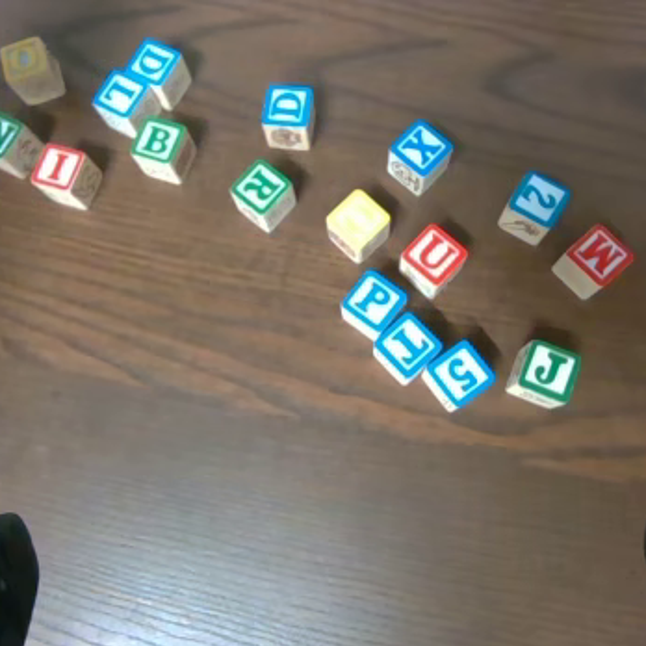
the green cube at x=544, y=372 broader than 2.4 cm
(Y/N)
Y.

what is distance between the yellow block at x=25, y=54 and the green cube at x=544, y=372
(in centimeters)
40.9

